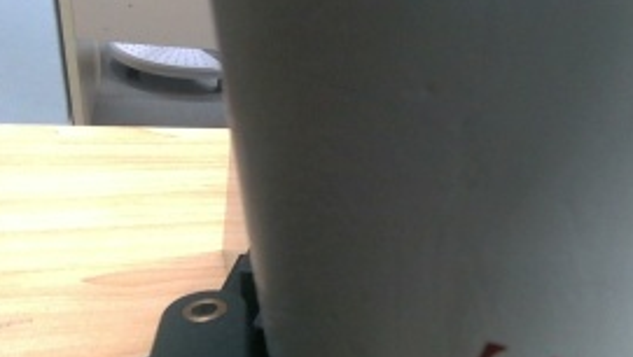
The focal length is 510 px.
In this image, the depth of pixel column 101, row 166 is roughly 37.2 cm.
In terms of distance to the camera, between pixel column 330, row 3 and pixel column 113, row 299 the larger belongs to pixel column 113, row 299.
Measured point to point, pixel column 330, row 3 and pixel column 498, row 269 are 3.0 cm apart.
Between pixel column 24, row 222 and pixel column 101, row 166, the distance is 7.2 cm.
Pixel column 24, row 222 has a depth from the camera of 31.1 cm.
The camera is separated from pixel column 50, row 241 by 30.0 cm.
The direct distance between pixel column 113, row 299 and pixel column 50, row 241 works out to 6.1 cm.
